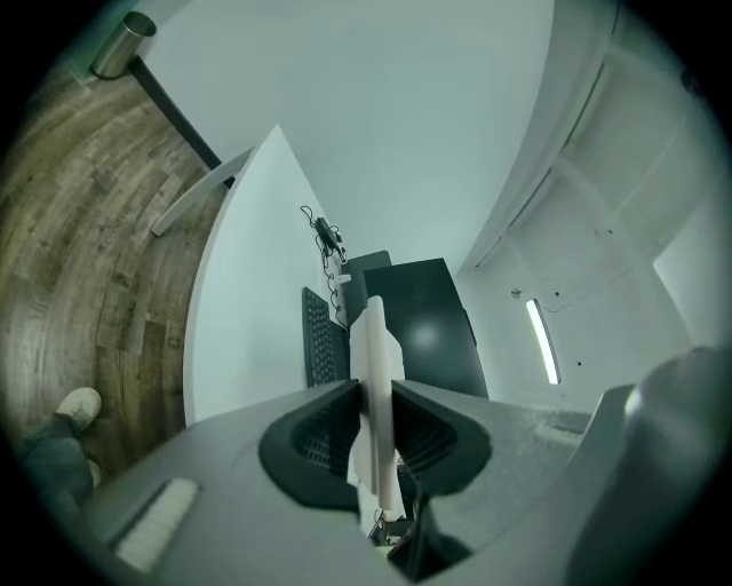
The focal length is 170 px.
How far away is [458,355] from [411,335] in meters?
0.151

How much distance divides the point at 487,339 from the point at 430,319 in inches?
110.76

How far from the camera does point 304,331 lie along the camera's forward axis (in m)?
0.350

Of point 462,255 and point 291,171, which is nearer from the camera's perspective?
point 291,171

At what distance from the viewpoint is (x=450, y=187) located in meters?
1.280

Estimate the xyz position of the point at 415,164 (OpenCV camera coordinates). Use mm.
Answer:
(356, -943, 1057)

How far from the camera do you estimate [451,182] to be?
1233 mm

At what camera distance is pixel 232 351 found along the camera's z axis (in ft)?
0.545

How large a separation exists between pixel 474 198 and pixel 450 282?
1.492 metres

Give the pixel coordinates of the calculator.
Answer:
(373, 365)

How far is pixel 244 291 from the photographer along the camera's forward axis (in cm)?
20.9

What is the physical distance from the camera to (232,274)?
192 millimetres

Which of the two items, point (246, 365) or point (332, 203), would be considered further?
point (332, 203)

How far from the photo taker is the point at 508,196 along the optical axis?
4.950 feet

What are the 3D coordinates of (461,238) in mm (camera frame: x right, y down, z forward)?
(1229, -716, 2020)

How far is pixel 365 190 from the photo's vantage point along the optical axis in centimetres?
120.0

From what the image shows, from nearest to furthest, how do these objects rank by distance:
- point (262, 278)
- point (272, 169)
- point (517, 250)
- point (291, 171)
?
point (262, 278), point (272, 169), point (291, 171), point (517, 250)

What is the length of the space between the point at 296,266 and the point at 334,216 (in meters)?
1.141
